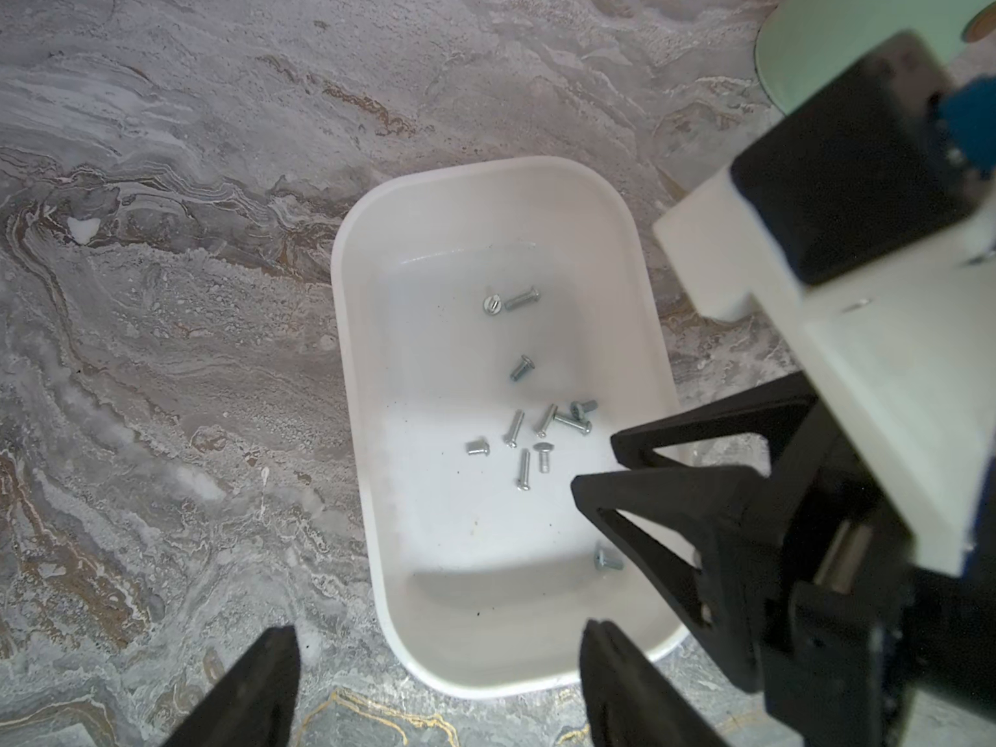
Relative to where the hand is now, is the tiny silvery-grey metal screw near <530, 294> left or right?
Right
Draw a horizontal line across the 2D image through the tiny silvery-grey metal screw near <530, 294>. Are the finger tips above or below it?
Below
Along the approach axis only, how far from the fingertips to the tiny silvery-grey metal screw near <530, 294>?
8.6 inches
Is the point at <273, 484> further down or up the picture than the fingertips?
Up
